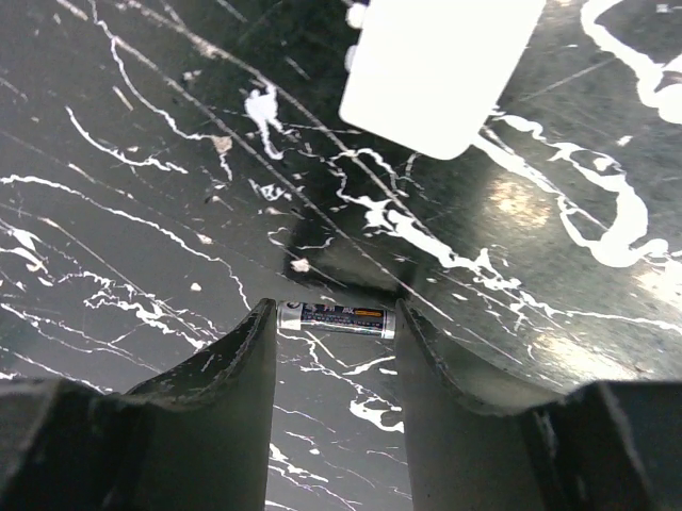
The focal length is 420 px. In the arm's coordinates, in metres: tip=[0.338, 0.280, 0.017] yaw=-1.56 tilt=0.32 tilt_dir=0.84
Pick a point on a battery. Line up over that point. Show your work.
Battery: pixel (294, 314)
Going straight down, the gripper lands at: (341, 310)
Error right in the picture ≈ -0.017 m
Error up in the picture ≈ -0.003 m
Picture right, in the arm's axes = (cos(yaw), sin(yaw)) = (cos(-1.56), sin(-1.56)) = (0.011, -1.000)
Picture up, in the arm's axes = (-sin(yaw), cos(yaw)) = (1.000, 0.011)
Move = error right * picture right + error up * picture up = -0.017 * (0.011, -1.000) + (-0.003) * (1.000, 0.011) = (-0.003, 0.017) m
Target = tip + move = (0.338, 0.280) + (-0.003, 0.017) = (0.335, 0.297) m
Length of the move = sqrt((-0.003)^2 + 0.017^2) = 0.017 m
Lined up to begin with (within 0.02 m)? 0.017 < 0.02, so yes
